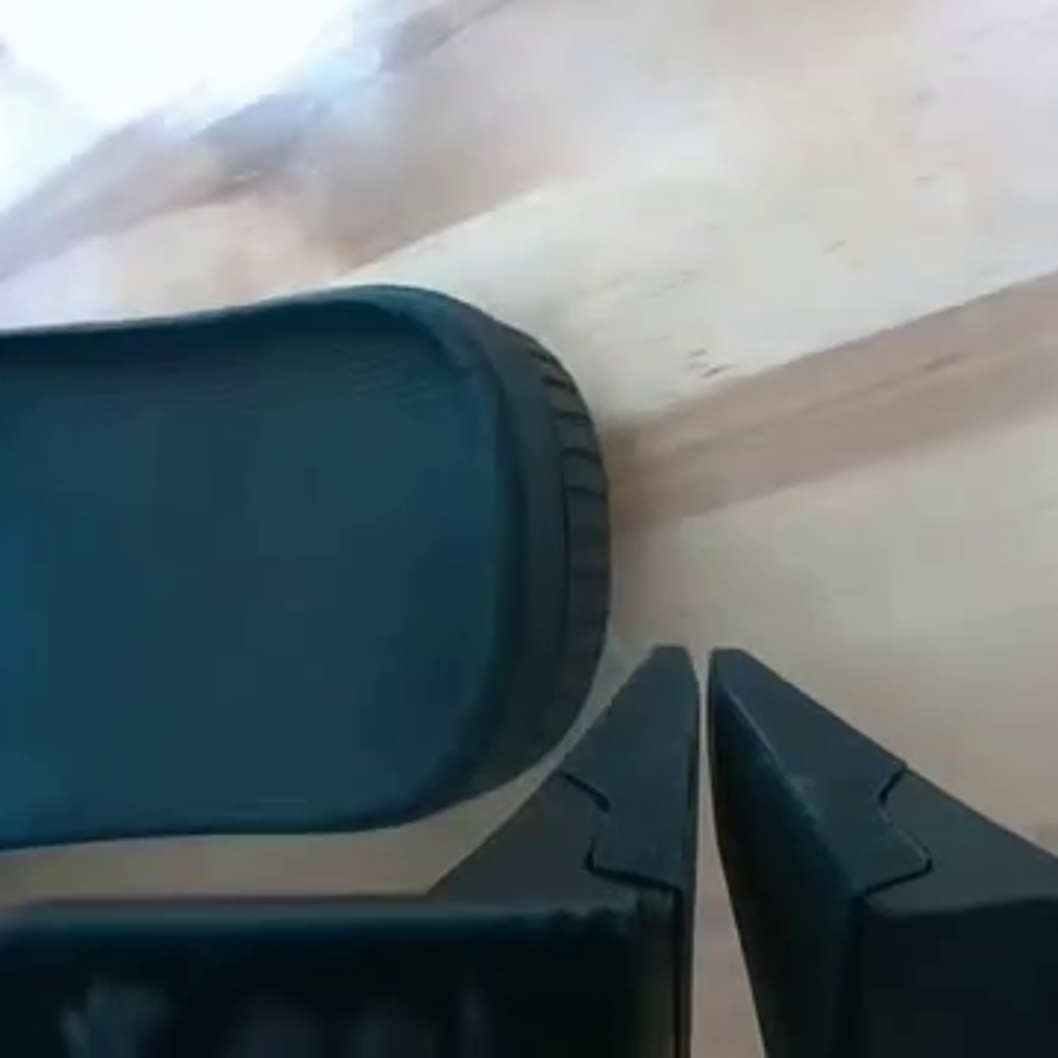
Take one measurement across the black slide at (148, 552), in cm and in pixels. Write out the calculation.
Real size ~ 8.6 cm
Edges: (144, 325), (153, 834)
Size in the image = sqrt((153 - 144)**2 + (834 - 325)**2) = 509 px
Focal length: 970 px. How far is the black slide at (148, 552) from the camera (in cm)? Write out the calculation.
Depth = focal length * real size / size in the image = 970 * 8.6 / 509 = 16.4 cm
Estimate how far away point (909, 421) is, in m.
0.14
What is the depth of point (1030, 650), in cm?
13.4
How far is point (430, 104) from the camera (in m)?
0.18
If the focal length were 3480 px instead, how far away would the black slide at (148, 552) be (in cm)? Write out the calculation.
Depth = focal length * real size / size in the image = 3480 * 8.6 / 509 = 58.8 cm
